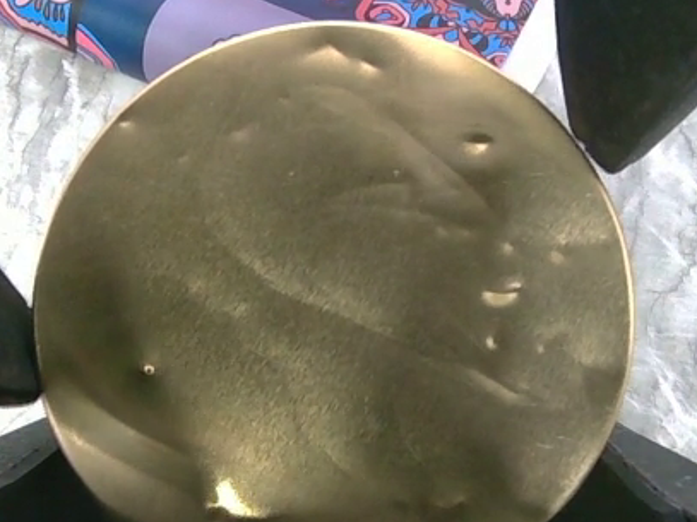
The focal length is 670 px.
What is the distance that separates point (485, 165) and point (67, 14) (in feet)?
0.393

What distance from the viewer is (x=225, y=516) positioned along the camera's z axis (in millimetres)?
82

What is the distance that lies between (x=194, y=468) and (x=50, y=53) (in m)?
0.138

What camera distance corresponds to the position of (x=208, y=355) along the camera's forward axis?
0.087m

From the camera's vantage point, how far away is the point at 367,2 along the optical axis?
179 mm

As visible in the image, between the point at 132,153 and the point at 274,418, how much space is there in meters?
0.041

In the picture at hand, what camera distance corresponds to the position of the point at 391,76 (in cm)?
9.5

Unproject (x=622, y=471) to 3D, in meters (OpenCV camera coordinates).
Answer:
(0.038, 0.029, 0.090)

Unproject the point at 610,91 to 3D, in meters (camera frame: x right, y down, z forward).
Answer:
(0.033, -0.022, 0.086)

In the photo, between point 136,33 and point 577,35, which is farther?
point 136,33

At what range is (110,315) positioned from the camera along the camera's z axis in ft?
0.290

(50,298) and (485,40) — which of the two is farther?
(485,40)

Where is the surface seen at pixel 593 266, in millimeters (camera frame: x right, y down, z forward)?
(33, 1, 88)

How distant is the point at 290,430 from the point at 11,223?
117mm

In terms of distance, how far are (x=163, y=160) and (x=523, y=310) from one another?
0.052 metres

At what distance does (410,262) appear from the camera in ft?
0.291

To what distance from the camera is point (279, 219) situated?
9.0 cm

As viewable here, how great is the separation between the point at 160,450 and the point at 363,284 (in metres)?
0.033

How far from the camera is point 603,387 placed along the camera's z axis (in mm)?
84

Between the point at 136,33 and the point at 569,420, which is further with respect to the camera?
the point at 136,33

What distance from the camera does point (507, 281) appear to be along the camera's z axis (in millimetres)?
88
